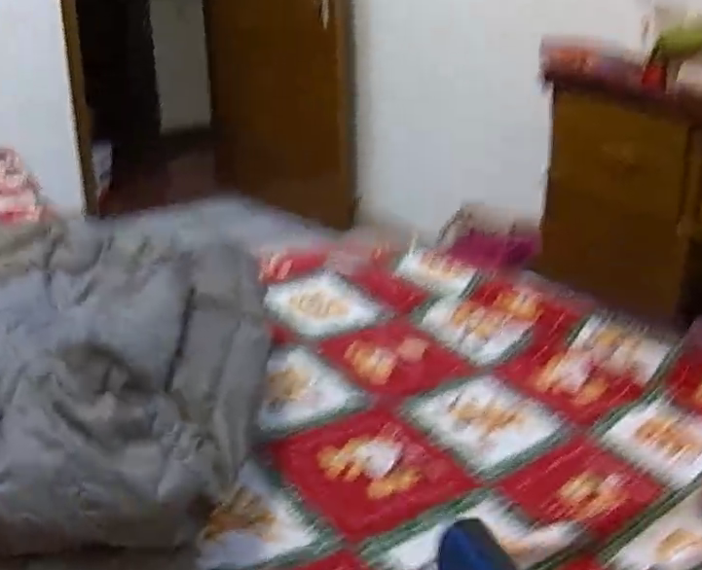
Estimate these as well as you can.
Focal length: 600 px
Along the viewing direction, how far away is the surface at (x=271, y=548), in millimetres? Its depth is about 273 millimetres.
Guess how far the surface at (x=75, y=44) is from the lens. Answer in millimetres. Roughly 2161 millimetres from the viewpoint.
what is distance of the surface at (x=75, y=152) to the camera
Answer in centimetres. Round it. Its depth is about 231 centimetres.
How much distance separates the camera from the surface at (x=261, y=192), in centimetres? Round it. Roughly 288 centimetres.
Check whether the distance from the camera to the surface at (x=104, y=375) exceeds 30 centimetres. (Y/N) N.
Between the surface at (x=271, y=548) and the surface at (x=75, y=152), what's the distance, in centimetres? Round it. It comes to 243 centimetres.
